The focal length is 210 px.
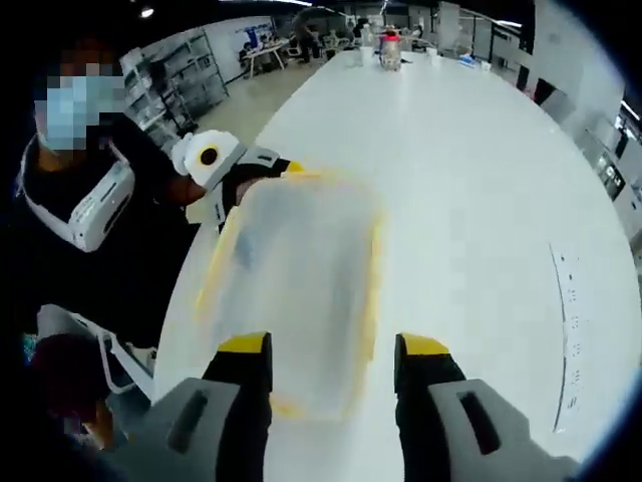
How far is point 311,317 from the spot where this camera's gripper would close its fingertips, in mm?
91

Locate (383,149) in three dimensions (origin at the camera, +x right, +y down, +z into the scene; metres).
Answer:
(0.091, -0.168, 0.340)

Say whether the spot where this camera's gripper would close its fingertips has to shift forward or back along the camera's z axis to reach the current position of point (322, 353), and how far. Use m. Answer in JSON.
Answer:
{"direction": "forward", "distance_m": 0.061}

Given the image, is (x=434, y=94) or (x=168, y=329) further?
(x=434, y=94)

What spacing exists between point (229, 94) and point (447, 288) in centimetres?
554.7

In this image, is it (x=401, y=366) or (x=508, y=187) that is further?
(x=508, y=187)

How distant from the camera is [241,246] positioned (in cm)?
27.0

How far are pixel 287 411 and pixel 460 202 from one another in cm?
33.9

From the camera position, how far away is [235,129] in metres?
2.270

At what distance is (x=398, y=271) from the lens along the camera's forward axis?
0.224 m

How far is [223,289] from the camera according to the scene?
24.0 cm

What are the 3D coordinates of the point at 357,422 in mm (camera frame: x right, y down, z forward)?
(24, 168, 147)

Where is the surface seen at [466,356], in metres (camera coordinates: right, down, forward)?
(0.138, 0.115, 0.162)

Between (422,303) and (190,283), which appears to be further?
(190,283)

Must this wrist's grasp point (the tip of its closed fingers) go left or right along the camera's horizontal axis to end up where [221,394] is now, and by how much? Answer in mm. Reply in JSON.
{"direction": "left", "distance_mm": 48}

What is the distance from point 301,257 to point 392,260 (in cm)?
10.6

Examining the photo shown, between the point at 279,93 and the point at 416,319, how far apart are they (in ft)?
12.586

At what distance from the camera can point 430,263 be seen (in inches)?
8.76

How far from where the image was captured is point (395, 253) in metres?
0.235

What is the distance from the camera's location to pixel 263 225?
0.929 ft

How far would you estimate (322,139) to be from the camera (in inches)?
14.98

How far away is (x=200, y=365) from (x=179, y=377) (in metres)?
0.048

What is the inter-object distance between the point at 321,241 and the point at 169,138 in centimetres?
327.2

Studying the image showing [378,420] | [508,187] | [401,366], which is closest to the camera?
[401,366]

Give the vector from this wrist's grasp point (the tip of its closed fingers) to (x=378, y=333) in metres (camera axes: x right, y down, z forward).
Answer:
(0.034, 0.033, 0.065)

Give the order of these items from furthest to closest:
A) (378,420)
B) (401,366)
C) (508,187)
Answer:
1. (508,187)
2. (378,420)
3. (401,366)

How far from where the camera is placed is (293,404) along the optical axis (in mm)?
163
